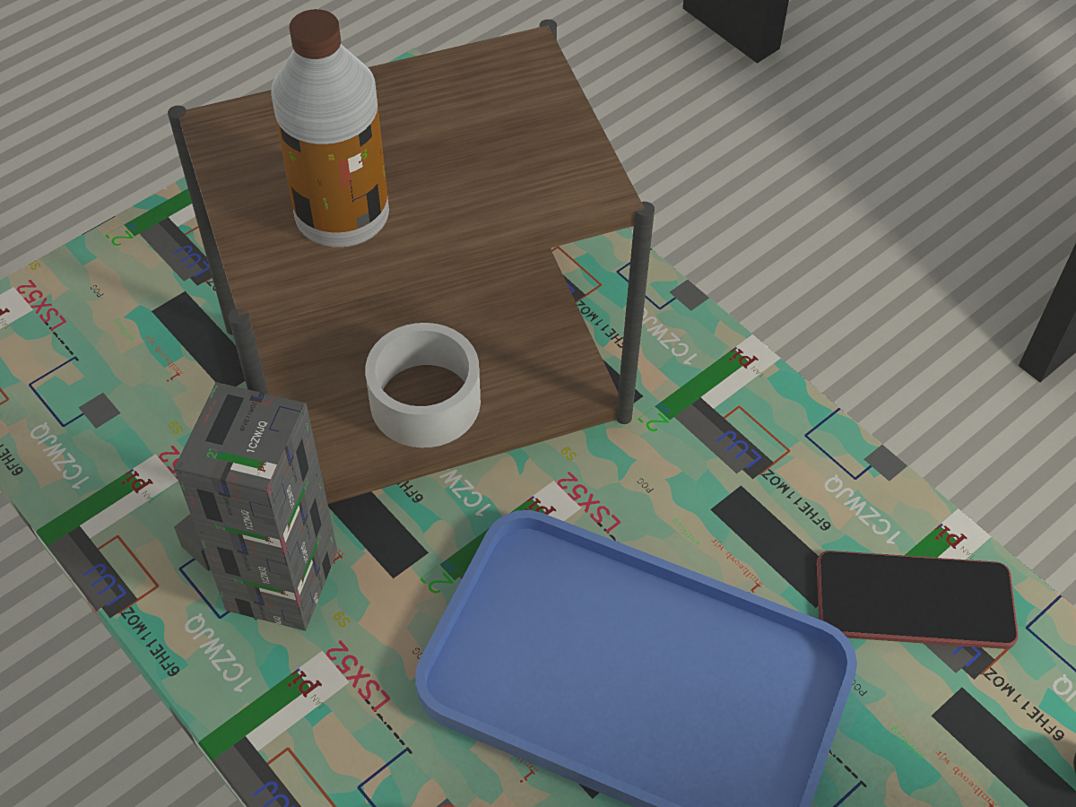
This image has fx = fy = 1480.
- If you measured from the camera, would the bottle at (330, 135) or pixel (471, 368) be closer?
- The bottle at (330, 135)
- At what distance from the camera does the tray at (634, 672) appear? Answer in centimetres. A rough figure will do. Write numbers in words.
- One hundred eleven centimetres
- what depth is the box at (259, 504) at
Answer in centimetres. A rough figure will do. Write numbers in words.
- Ninety-eight centimetres
- So how far away from us is pixel (1034, 197) in this picture? Answer in centimetres. A rough figure will do. Write numbers in words.
- Two hundred thirty-eight centimetres
- the depth at pixel (386, 47)? Answer in centimetres. A rough figure will do. Write numbers in words.
- Two hundred fifty-seven centimetres
- How far off is pixel (97, 361) from whoever took this picture? Answer in centimetres. A rough figure will do. Write numbers in words.
- One hundred twenty-eight centimetres
